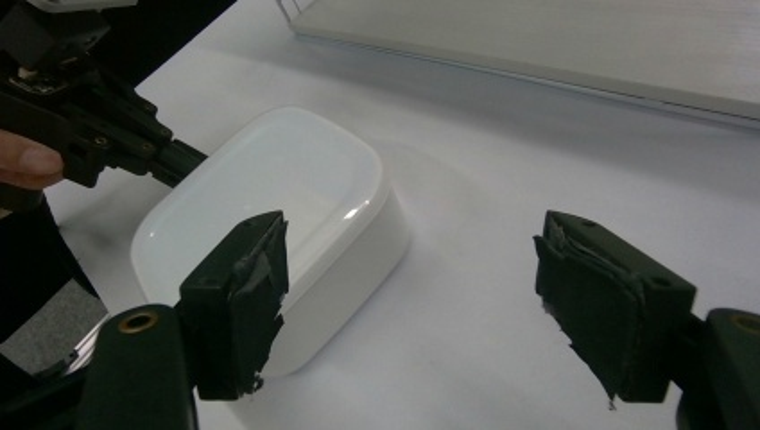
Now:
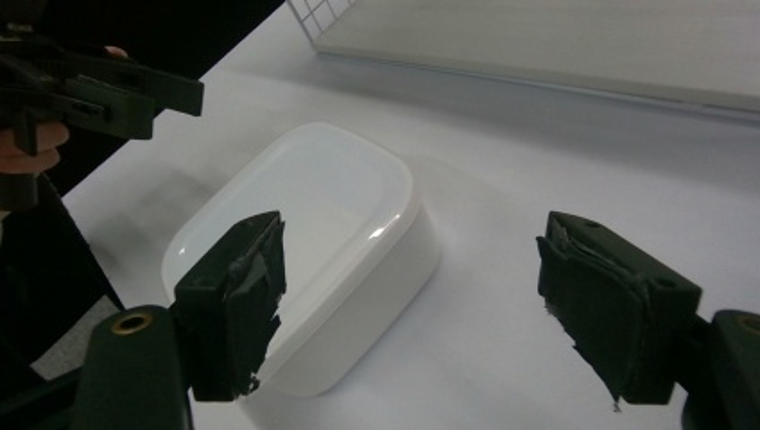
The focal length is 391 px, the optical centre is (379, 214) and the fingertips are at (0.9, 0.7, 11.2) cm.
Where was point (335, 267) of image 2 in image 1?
[304, 251]
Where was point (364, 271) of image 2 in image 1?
[333, 255]
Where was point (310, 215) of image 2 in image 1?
[281, 200]
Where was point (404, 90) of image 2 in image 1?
[380, 75]
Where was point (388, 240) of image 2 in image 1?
[357, 226]
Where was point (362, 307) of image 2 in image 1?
[333, 290]
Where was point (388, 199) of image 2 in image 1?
[358, 185]
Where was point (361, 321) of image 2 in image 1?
[331, 304]
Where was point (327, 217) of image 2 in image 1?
[297, 202]
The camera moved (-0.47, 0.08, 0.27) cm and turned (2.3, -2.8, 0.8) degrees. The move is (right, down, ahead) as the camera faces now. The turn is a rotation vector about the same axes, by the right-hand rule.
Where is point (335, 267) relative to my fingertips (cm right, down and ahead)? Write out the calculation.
In image 1: (304, 251)
Lens distortion: small
Corrected for the turn = (304, 251) rotated by (-2.3, 2.8, -0.8) degrees = (324, 267)
Shift in x = 324 - 335 = -11 px
Pixels from centre = 324 - 379 = -55 px
Depth = (focal length * move right - pixels from centre * move ahead) / shift = (391 * (-0.47) - (-55) * 0.27) / (-11) = (-183.77 - (-14.85)) / (-11) = -168.92 / (-11) = 15.4 cm
Right of the camera = (x - centre x) * depth / focal length = (335 - 379) * 15.4 / 391 = -1.7 cm
Down from the camera = (y - centre y) * depth / focal length = (267 - 214) * 15.4 / 391 = 2.1 cm
Offset = (right, down, depth) - fingertips = (-1.7, 2.1, 15.4) - (0.9, 0.7, 11.2) = (-2.6, 1.4, 4.2) cm
Between the fingers? no
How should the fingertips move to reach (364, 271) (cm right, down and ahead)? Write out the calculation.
In image 1: (333, 255)
Lens distortion: small
Corrected for the turn = (333, 255) rotated by (-2.3, 2.8, -0.8) degrees = (353, 271)
Shift in x = 353 - 364 = -11 px
Pixels from centre = 353 - 379 = -26 px
Depth = (focal length * move right - pixels from centre * move ahead) / shift = (391 * (-0.47) - (-26) * 0.27) / (-11) = (-183.77 - (-7.02)) / (-11) = -176.75 / (-11) = 16.1 cm
Right of the camera = (x - centre x) * depth / focal length = (364 - 379) * 16.1 / 391 = -0.6 cm
Down from the camera = (y - centre y) * depth / focal length = (271 - 214) * 16.1 / 391 = 2.3 cm
Offset = (right, down, depth) - fingertips = (-0.6, 2.3, 16.1) - (0.9, 0.7, 11.2) = (-1.5, 1.6, 4.9) cm
Between the fingers? no
